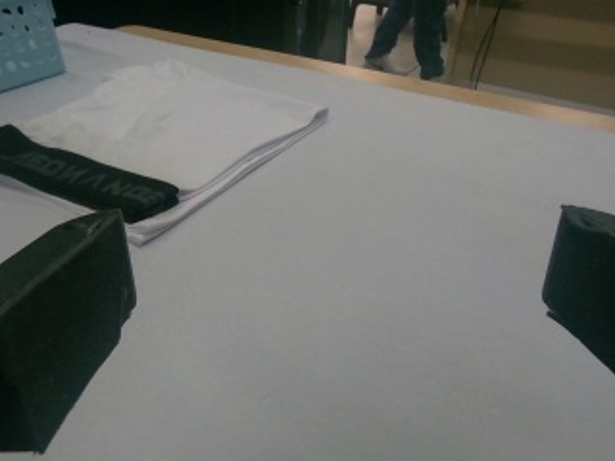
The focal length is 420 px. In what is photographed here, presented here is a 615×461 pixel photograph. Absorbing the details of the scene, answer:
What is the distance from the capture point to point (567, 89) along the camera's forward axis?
135.8 cm

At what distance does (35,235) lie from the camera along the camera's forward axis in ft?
0.835

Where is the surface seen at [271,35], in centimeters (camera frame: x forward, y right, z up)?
(159.6, -13.6, 74.8)

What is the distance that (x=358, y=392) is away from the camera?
176mm

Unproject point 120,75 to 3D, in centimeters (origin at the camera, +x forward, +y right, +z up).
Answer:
(44.2, -19.9, 16.4)

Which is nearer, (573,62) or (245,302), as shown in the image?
(245,302)

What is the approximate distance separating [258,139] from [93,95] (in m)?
0.178

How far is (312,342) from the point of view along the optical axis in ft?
0.642

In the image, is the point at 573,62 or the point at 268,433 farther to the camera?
the point at 573,62

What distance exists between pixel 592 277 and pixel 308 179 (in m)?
0.241

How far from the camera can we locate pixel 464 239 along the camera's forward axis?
0.254 meters

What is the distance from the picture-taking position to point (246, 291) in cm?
22.2

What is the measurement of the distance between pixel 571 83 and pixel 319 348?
1.528 meters

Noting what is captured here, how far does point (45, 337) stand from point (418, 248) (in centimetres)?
21.4

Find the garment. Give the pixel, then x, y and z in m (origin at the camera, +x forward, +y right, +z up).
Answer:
[175,120], at (0.374, -0.118, 0.099)

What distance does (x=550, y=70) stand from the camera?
1.351 m

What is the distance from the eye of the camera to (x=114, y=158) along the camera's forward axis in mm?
313

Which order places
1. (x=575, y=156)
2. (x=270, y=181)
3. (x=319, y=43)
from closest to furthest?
(x=270, y=181) < (x=575, y=156) < (x=319, y=43)
